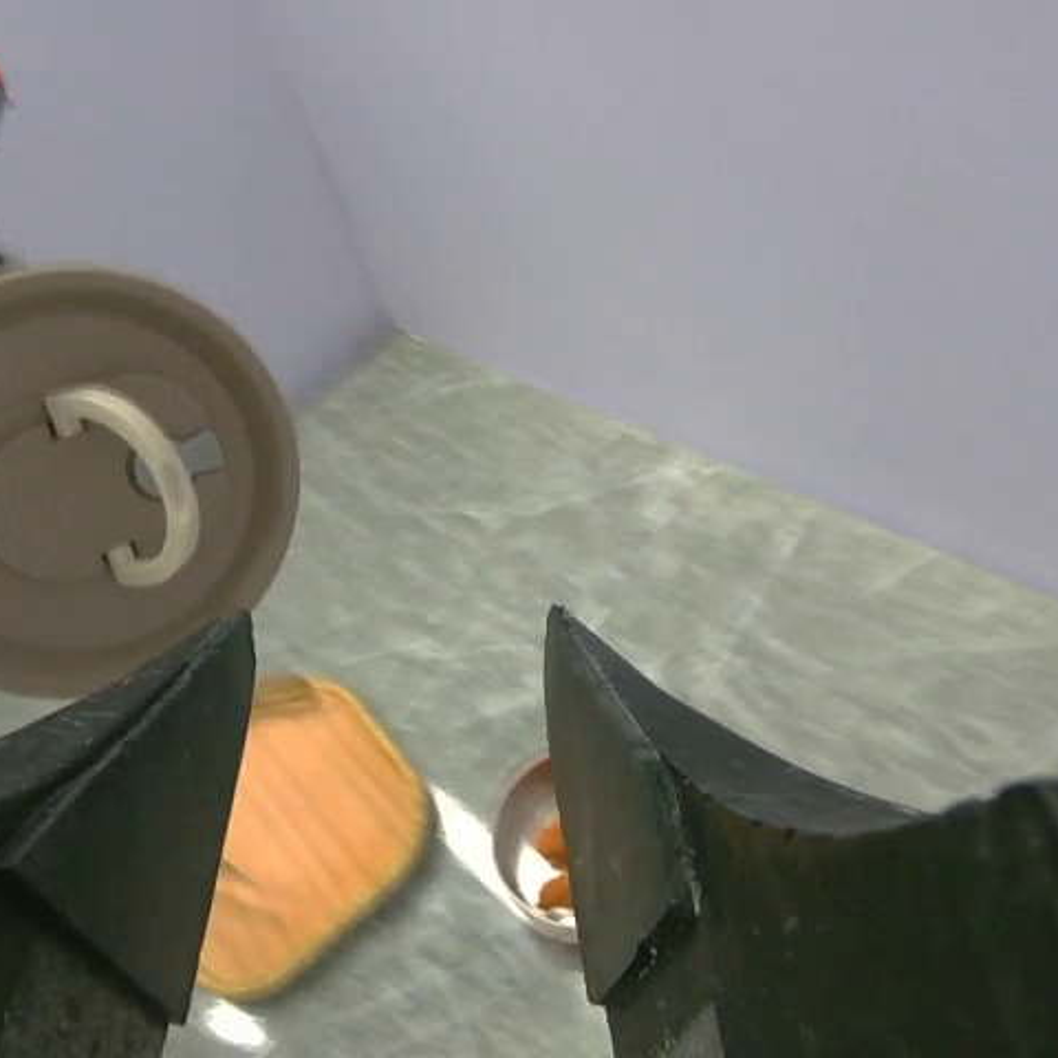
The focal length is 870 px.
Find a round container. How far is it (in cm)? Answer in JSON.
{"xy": [530, 803], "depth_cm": 56.2}
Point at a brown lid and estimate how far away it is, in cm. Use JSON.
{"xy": [40, 556], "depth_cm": 21.7}
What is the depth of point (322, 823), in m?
0.61
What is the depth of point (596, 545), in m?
0.70
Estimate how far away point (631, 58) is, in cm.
54.5
